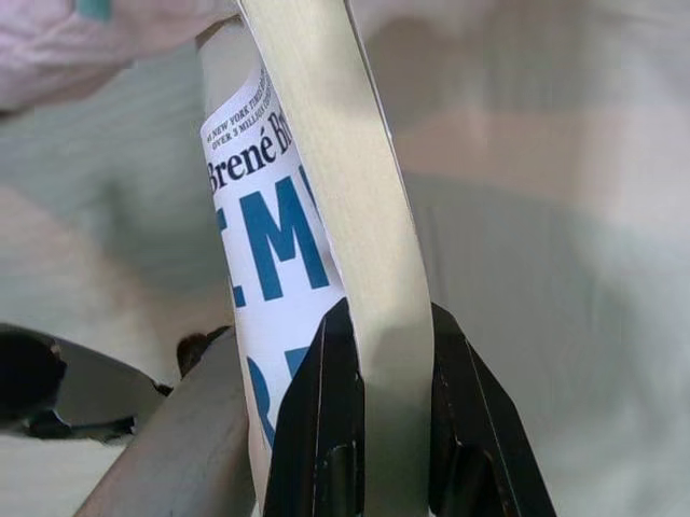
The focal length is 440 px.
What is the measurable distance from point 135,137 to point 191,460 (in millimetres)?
691

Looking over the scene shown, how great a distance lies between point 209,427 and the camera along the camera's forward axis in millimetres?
174

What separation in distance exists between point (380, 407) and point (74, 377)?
0.408 m

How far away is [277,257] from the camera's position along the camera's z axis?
12.6 centimetres

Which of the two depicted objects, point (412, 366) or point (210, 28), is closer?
point (412, 366)

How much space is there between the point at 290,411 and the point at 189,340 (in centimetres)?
68.9

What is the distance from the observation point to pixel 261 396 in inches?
5.09

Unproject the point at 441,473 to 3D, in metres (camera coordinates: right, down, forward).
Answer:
(0.015, 0.034, 0.068)

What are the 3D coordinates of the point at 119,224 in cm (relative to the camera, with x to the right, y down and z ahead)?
(-38.4, -4.7, 73.6)

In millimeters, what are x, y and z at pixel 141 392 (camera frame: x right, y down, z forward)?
(-216, 148, 459)

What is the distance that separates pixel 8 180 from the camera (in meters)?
0.778

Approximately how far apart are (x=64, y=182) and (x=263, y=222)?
2.588 ft

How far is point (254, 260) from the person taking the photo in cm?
13.1

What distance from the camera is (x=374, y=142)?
0.241 feet

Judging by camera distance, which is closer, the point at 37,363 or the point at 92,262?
the point at 37,363

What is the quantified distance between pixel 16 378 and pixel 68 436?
0.075 metres

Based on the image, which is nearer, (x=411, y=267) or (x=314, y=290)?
(x=411, y=267)

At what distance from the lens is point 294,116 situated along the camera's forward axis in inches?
2.90

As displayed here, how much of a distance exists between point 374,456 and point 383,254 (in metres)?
0.034

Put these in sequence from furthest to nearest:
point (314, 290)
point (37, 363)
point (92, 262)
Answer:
1. point (92, 262)
2. point (37, 363)
3. point (314, 290)

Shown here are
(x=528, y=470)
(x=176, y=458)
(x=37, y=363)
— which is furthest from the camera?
(x=37, y=363)

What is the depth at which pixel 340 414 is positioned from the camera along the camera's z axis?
0.210 ft

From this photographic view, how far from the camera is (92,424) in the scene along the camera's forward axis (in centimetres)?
39.2
